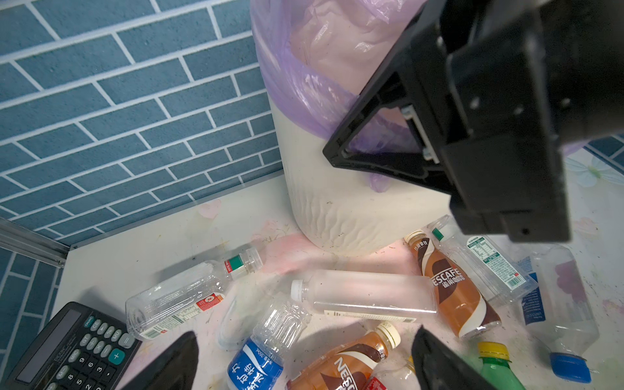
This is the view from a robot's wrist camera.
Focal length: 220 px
> Sweeping a vertical line from the image's left edge toward its right, would it reach the blue-capped bottle at column 256, row 366 before the brown Nescafe bottle at column 469, row 314?
yes
> If you sort the blue-capped bottle at column 256, row 366 and the green bottle at column 497, row 372 by negative x ascending, which is at index 0, the blue-capped bottle at column 256, row 366 or the green bottle at column 497, row 372?
the green bottle
> If a vertical line through the gripper splits the frame and I delete the piece lacking the green bottle at column 497, row 372, is it the right or left piece that gets deleted?
left
> Should a centred tool travel away from or towards the right side of the frame to grab the brown Nescafe bottle at column 469, row 314?
towards
